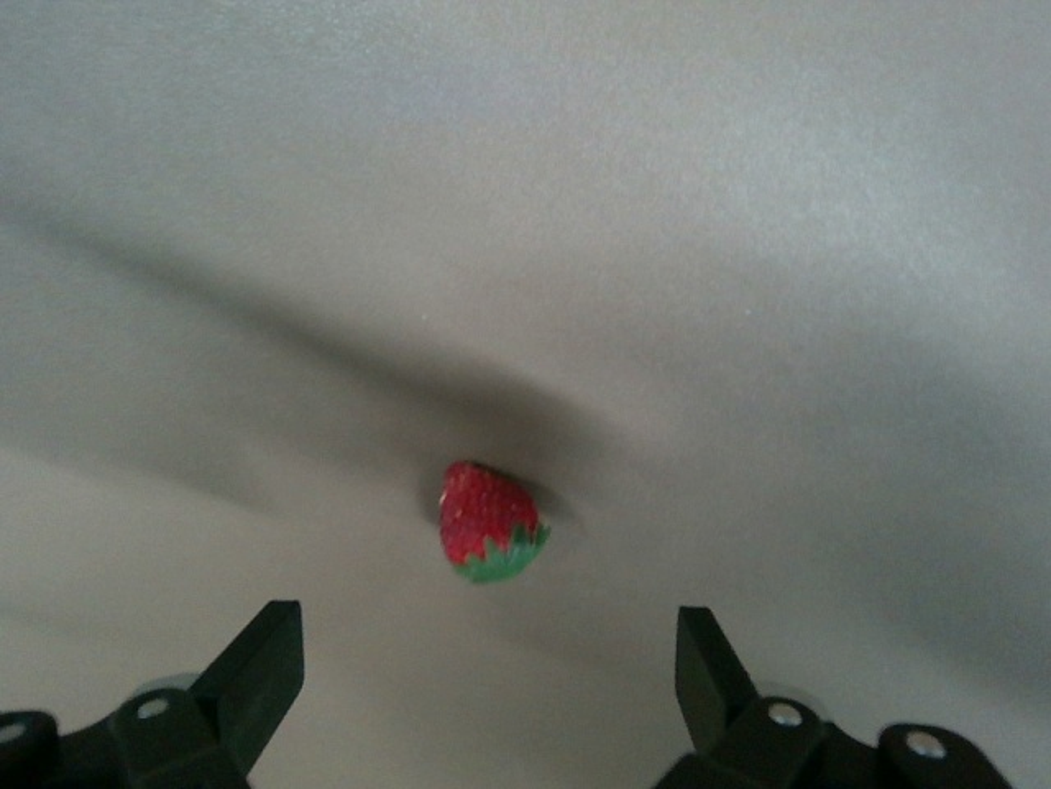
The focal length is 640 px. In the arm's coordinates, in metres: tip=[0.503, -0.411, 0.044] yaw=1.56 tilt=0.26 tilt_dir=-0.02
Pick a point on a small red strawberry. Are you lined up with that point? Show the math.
Small red strawberry: at (495, 533)
Going straight down, the gripper lands at: (495, 585)
Offset right in the image ≈ 0.001 m
Offset up in the image ≈ 0.016 m
Image right, in the arm's axes = (cos(yaw), sin(yaw)) = (cos(1.56), sin(1.56)) = (0.011, 1.000)
Image up, in the arm's axes = (-sin(yaw), cos(yaw)) = (-1.000, 0.011)
Move = offset right · image right + offset up · image up = 0.001 · (0.011, 1.000) + 0.016 · (-1.000, 0.011) = (-0.016, 0.001) m
Goal = tip + move = (0.503, -0.411) + (-0.016, 0.001) = (0.487, -0.410) m
Distance to move = √((-0.016)² + 0.001²) = 0.016 m
Lined up (within 0.02 m)? 0.016 < 0.02, so yes
